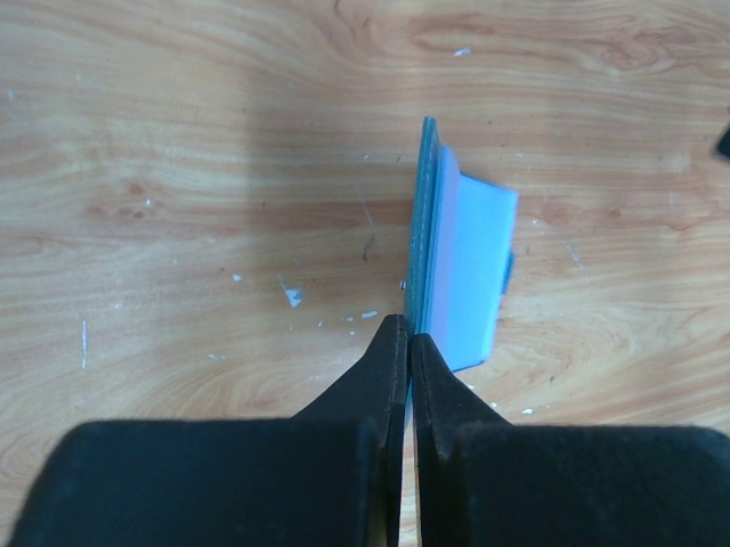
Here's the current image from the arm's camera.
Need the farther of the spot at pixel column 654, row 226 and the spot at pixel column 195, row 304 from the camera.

The spot at pixel column 654, row 226

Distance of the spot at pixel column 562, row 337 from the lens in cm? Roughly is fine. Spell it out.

Thirty-one centimetres

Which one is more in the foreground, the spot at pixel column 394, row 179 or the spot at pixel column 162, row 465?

The spot at pixel column 162, row 465

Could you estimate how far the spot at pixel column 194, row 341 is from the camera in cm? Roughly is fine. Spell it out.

Twenty-four centimetres

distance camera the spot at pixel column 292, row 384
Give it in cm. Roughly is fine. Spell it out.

Twenty-six centimetres

